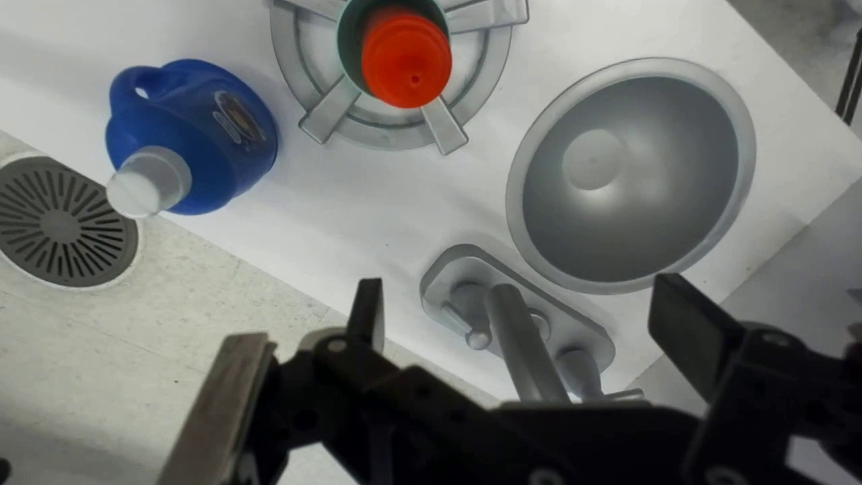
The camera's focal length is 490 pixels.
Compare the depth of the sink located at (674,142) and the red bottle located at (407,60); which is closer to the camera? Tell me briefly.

Should be the red bottle.

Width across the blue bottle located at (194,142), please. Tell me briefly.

Looks like 9.3 cm.

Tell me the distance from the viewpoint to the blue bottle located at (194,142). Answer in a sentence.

It's roughly 23.1 cm from the lens.

